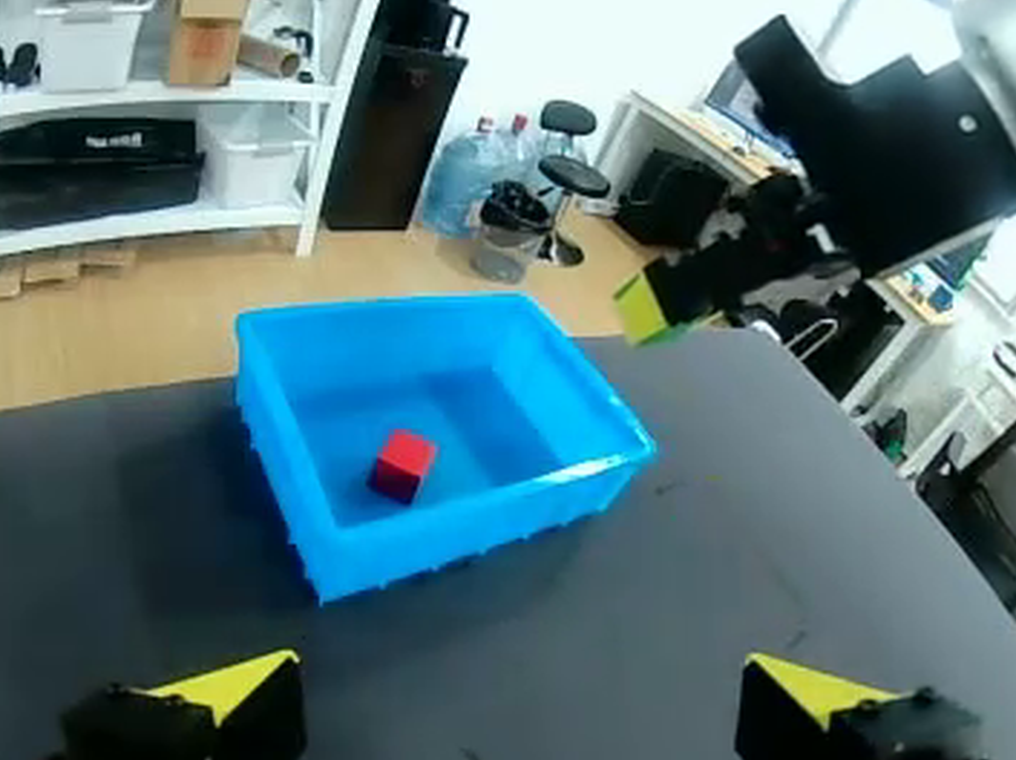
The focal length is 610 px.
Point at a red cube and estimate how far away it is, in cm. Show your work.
Position in the image: (401, 464)
Edges: (385, 497), (416, 435)
Span in the image = √((416 − 385)² + (497 − 435)²) = 69 px
Actual span ≈ 4.2 cm
Depth = focal length × actual span / span in the image = 610 × 4.2 / 69 = 37.1 cm
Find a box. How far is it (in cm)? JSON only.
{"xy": [323, 375], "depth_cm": 38.9}
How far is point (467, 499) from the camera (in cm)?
29.6
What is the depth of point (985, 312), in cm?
228.9
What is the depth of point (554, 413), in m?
0.447
